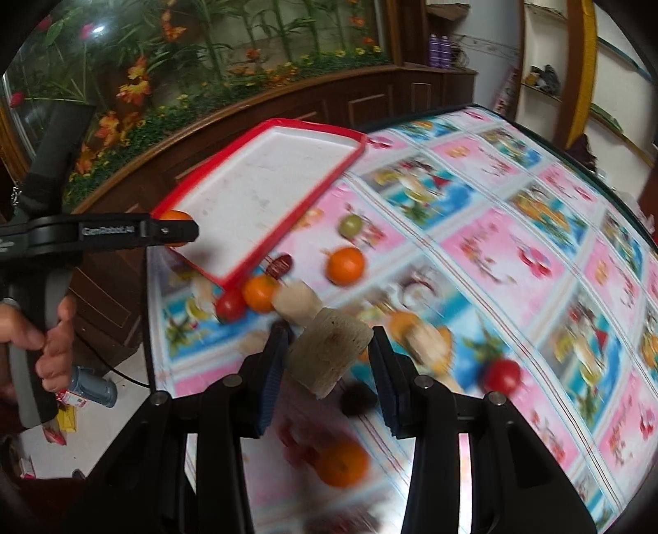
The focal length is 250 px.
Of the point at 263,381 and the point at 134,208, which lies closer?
the point at 263,381

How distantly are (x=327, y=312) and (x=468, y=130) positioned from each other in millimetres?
478

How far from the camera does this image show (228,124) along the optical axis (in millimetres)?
796

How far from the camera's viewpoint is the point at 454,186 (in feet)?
0.954

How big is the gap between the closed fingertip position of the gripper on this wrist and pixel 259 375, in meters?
0.056

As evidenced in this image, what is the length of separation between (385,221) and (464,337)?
0.148 metres

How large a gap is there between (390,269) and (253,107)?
91.4 cm

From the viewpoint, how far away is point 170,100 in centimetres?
66.2

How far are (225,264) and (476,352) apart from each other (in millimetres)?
255

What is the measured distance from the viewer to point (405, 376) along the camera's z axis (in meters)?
0.079

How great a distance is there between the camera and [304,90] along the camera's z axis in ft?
2.804

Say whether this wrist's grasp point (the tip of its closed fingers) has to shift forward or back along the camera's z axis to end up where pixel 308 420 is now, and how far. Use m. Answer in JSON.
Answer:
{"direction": "forward", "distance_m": 0.034}

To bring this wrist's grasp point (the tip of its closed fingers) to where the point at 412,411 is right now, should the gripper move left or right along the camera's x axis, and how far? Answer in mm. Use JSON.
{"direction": "right", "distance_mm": 25}

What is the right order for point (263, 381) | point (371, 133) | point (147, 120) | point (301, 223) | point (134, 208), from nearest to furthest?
point (263, 381)
point (301, 223)
point (371, 133)
point (147, 120)
point (134, 208)

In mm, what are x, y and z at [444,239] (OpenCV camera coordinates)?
(123, -32, 241)

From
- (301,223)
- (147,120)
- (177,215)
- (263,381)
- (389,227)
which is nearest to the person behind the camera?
(263,381)

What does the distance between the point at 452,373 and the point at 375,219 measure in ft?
0.581

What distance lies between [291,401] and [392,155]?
0.342 meters

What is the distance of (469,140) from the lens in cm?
35.7

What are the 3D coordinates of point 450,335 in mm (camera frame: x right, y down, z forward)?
(101, 53, 184)

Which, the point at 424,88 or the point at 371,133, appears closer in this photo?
the point at 371,133

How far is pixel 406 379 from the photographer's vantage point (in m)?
0.077

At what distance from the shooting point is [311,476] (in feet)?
0.443

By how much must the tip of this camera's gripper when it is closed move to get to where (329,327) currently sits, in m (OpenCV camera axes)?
(0.000, -0.012, -0.022)

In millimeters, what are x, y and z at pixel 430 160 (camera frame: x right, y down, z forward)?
(155, -164, 327)

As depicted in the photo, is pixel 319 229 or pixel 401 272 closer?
pixel 401 272

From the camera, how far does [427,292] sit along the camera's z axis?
0.690 ft
